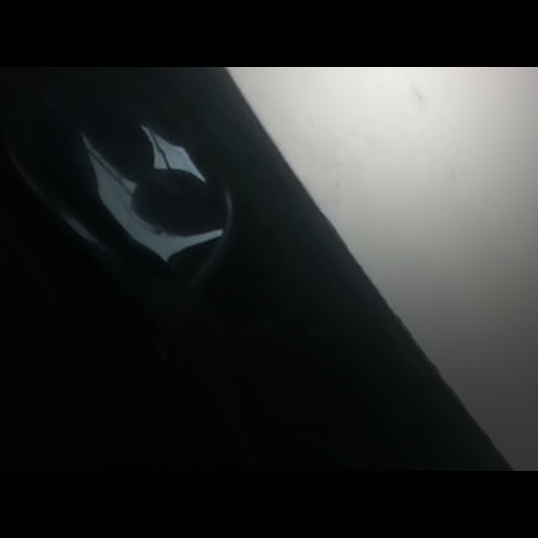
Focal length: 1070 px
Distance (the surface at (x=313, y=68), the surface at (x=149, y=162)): 6.1 centimetres.
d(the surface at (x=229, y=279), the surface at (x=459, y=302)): 6.9 centimetres.
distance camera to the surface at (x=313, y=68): 28.3 centimetres.
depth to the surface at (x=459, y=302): 28.0 centimetres.
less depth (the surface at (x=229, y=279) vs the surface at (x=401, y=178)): The surface at (x=229, y=279).
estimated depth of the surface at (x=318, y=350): 24.6 centimetres.
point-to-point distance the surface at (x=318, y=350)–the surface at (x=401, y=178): 6.0 centimetres.
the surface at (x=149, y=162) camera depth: 24.5 centimetres.
